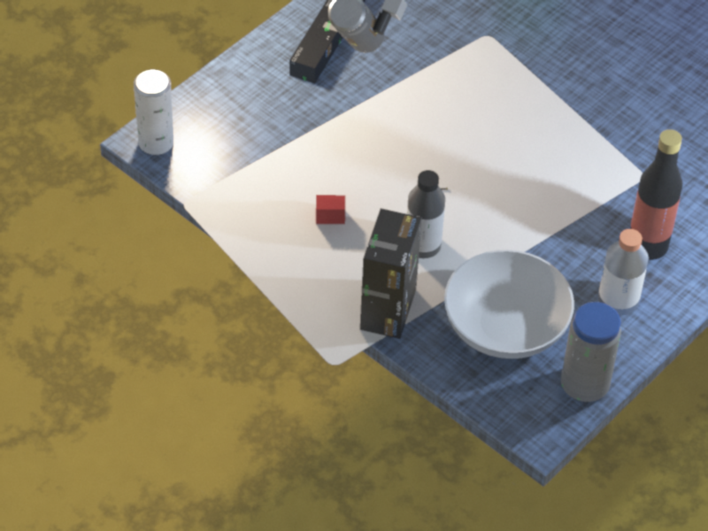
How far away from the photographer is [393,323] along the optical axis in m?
2.973

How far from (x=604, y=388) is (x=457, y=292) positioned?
253 millimetres

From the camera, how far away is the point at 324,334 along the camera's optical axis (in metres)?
3.000

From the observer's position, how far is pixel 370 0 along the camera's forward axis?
3.413 metres

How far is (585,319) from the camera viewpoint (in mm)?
2845

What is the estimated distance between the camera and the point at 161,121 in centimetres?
314.1

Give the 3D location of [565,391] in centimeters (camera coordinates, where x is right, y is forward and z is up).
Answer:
(29.0, 294.2, -17.3)

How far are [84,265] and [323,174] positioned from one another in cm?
113.0

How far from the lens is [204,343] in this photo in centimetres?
408.7

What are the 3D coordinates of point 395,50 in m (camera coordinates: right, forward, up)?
(0.064, 3.347, 0.336)

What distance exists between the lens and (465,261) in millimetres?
3088

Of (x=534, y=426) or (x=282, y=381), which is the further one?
(x=282, y=381)

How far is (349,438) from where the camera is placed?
3962 millimetres

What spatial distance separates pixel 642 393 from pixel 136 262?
3.322 feet

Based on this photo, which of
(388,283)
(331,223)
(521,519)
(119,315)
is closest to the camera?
(388,283)

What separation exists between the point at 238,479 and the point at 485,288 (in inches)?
39.71

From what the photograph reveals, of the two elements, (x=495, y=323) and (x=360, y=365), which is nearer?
(x=495, y=323)

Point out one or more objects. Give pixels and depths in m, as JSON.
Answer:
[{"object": "bottle", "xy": [658, 196], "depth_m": 2.990}, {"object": "bowl", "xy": [509, 303], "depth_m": 3.037}]
